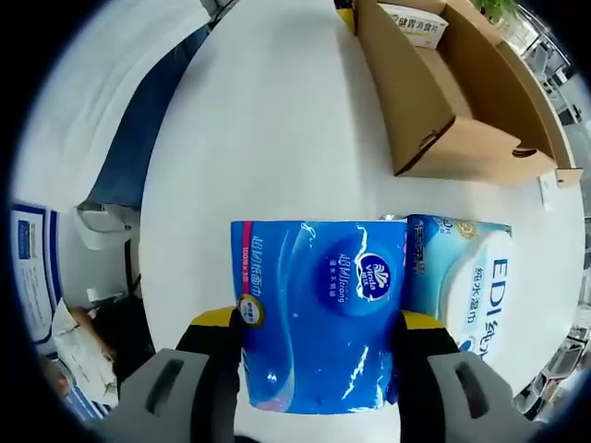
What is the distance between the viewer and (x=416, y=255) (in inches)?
4.01

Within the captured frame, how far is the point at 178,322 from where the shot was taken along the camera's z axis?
0.153 metres

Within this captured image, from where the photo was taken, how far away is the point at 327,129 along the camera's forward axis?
6.13 inches

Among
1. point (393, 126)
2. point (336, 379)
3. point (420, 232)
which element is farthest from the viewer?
point (393, 126)

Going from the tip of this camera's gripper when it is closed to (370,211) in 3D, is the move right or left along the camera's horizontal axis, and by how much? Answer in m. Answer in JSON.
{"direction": "right", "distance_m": 0.038}

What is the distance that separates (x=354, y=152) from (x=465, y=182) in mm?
120

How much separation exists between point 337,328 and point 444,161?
125 mm

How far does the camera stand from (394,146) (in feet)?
0.465

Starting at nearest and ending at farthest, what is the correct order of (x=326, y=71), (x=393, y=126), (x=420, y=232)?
(x=420, y=232) < (x=393, y=126) < (x=326, y=71)

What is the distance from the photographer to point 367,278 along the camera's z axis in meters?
0.076

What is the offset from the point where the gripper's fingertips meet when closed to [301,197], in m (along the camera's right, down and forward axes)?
(-0.017, -0.077, 0.025)

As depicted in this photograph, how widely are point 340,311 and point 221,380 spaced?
0.058 meters

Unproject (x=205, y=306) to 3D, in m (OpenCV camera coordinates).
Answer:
(-0.096, 0.076, 0.152)

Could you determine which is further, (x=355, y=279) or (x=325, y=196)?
(x=325, y=196)

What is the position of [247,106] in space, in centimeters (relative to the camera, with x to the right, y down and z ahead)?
(-6.1, -12.1, 16.4)

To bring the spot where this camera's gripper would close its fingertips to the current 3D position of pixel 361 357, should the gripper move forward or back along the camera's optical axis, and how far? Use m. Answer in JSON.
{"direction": "back", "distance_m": 0.054}

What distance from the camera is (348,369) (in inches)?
2.88

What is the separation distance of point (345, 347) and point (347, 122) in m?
0.170

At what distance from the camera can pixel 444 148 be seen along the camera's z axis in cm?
8.8

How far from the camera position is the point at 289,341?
7.6cm

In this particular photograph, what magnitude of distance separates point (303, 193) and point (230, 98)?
0.141 meters

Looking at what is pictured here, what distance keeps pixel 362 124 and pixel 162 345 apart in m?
0.331

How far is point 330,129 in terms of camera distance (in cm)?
15.6

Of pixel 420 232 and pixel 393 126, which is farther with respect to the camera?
pixel 393 126

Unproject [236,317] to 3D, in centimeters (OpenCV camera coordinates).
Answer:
(-3.7, 4.7, 8.8)

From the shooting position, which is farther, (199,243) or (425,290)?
(199,243)

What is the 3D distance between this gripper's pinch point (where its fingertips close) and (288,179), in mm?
101
